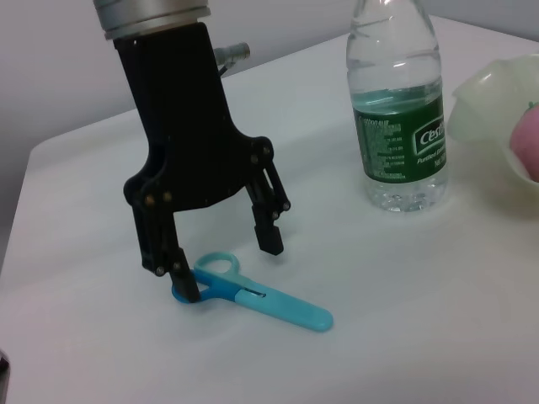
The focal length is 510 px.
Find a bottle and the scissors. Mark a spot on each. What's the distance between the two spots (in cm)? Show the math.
Bottle: at (393, 65), depth: about 31.4 cm
Scissors: at (232, 286), depth: about 34.2 cm
Offset across the image: about 17.3 cm
Depth offset = 34.2 - 31.4 = 2.8 cm
Total distance = sqrt(offset across the image^2 + depth offset^2) = sqrt(17.3^2 + 2.8^2) = 17.5 cm
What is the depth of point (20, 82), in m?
0.678
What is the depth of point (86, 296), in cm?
38.4
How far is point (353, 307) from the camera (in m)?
0.309
